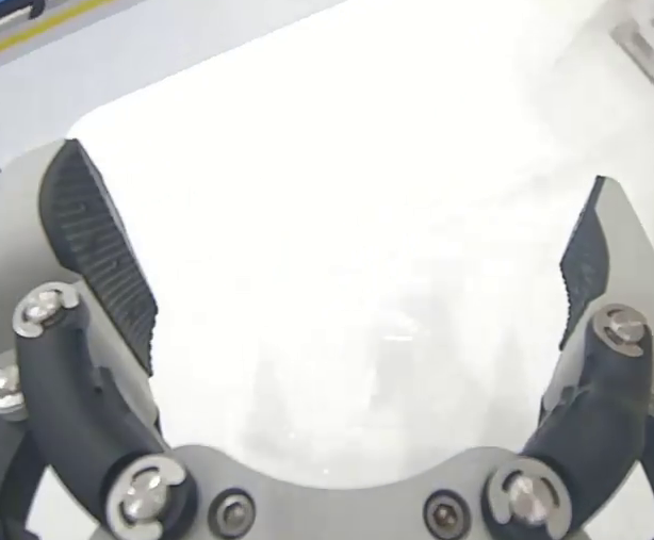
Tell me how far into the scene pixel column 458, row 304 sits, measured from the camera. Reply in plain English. The depth of pixel column 458, row 304 is 10 in.
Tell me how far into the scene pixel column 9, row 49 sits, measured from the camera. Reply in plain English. The depth of pixel column 9, row 49 is 81 in.
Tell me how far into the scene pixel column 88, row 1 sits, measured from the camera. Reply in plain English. The depth of pixel column 88, row 1 is 81 in.
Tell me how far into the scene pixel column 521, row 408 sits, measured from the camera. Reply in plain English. The depth of pixel column 521, row 408 is 9 in.
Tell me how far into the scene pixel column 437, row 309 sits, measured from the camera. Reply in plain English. The depth of pixel column 437, row 309 is 10 in.
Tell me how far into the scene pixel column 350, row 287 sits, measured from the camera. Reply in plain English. The depth of pixel column 350, row 287 is 11 in.
